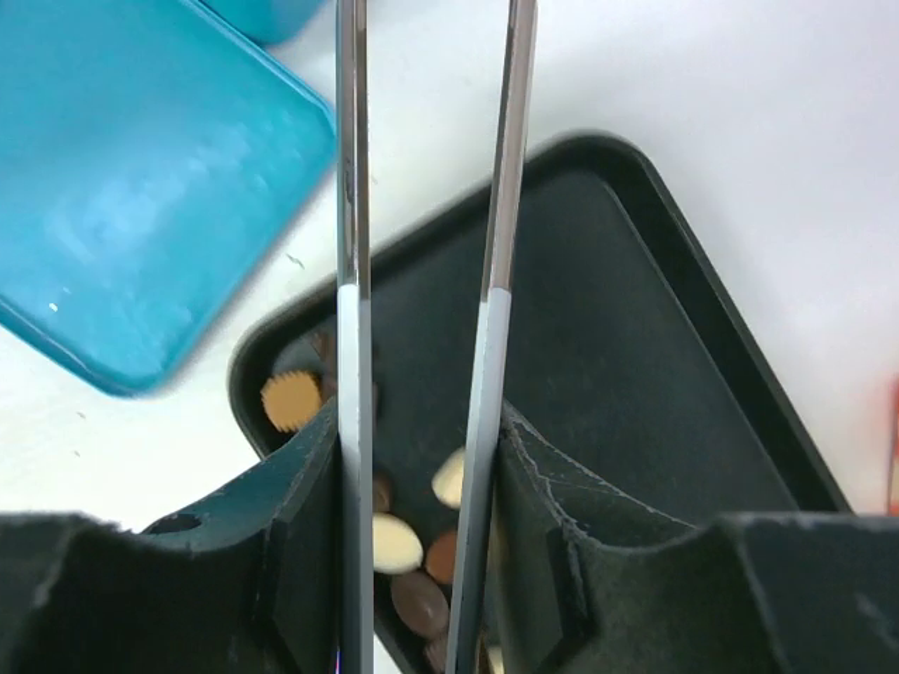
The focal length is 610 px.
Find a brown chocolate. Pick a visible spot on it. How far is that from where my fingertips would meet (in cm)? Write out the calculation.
Where the fingertips would meet: pixel (418, 407), depth ≈ 15.0 cm
Brown chocolate: pixel (417, 597), depth ≈ 30.8 cm
Forward = object depth − fingertip depth = 30.8 − 15.0 = 15.8 cm
Right of the fingertips ≈ -0.2 cm
Down from the fingertips ≈ 11.5 cm
Total distance = √(forward² + right² + down²) = √(15.8² + (-0.2)² + 11.5²) = 19.5 cm
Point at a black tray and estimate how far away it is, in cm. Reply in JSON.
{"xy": [641, 382], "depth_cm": 32.7}
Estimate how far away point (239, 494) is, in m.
0.086
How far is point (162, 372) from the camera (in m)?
0.311
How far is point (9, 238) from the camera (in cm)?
30.5
